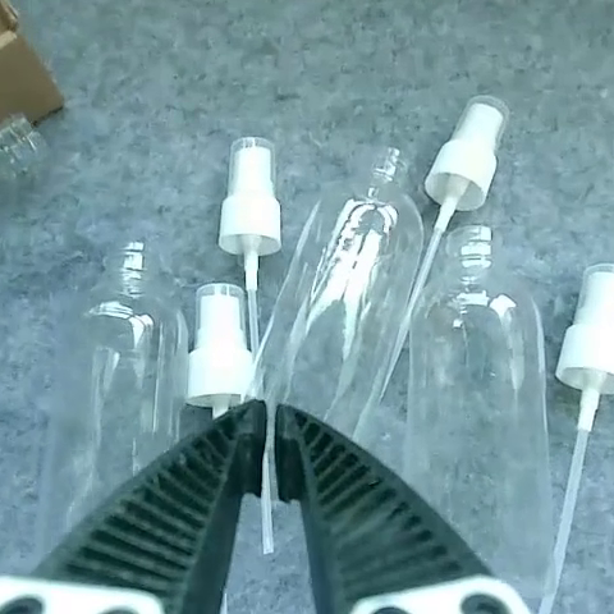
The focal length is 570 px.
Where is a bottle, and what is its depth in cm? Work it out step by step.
Position in the image: (477, 453)
Edge pixels: (408, 417), (544, 410)
Span in the image = √((544 − 408)² + (417 − 410)²) = 136 px
Actual span ≈ 4.6 cm
Distance = focal length × actual span / span in the image = 570 × 4.6 / 136 = 19.3 cm
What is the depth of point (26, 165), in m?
0.240
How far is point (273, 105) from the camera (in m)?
0.245
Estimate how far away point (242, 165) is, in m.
0.214
